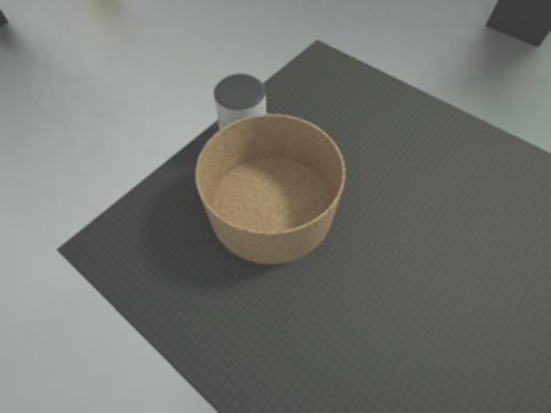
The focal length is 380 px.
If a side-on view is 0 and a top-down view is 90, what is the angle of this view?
58°.
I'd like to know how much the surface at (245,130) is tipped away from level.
88°.
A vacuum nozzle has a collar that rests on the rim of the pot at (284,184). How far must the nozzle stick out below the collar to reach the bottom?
88 mm.
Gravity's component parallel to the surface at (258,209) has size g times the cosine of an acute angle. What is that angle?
90°.
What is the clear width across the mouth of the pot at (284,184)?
184 mm.
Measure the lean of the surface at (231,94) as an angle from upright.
90°.
